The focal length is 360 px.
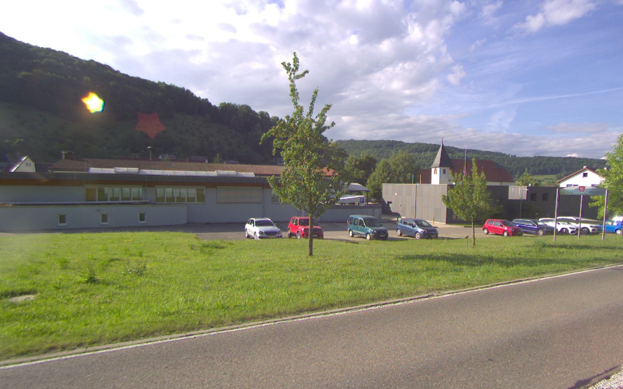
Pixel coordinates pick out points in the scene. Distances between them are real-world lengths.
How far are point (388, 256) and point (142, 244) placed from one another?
476 inches

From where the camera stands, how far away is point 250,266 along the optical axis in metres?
10.2

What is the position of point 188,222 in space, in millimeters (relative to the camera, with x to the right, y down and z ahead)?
(-11923, 2559, 35234)

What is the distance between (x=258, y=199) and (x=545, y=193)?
1710 inches

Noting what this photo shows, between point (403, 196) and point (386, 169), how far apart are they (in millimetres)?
23362

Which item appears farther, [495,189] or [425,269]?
[495,189]

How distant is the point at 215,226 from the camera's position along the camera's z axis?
32.8 metres

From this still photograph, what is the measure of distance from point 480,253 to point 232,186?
29615 mm

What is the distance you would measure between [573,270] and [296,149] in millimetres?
8256

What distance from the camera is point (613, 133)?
29768mm

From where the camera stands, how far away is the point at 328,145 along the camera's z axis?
14.5m

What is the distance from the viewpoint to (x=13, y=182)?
104ft

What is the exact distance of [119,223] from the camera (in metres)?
33.1

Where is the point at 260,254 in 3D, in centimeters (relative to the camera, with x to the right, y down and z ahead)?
(-177, 203, 1264)

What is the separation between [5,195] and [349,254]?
111 ft

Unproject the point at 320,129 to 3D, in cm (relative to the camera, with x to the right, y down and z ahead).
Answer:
(33, -230, 1343)

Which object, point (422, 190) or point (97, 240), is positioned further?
point (422, 190)

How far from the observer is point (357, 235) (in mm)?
29183

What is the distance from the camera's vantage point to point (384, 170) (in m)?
76.8

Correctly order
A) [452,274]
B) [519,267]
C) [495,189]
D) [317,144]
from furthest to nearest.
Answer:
[495,189], [317,144], [519,267], [452,274]

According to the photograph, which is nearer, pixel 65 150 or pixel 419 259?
pixel 419 259

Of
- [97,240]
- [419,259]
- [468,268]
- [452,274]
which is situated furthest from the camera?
[97,240]

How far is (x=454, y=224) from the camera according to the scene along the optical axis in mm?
42658
